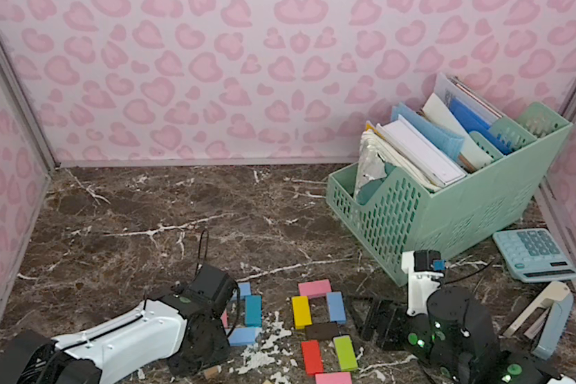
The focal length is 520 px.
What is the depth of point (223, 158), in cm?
126.7
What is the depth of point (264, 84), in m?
1.12
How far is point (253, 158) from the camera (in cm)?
124.3
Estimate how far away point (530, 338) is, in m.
0.93
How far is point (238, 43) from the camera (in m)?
1.05
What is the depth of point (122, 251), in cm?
108.7
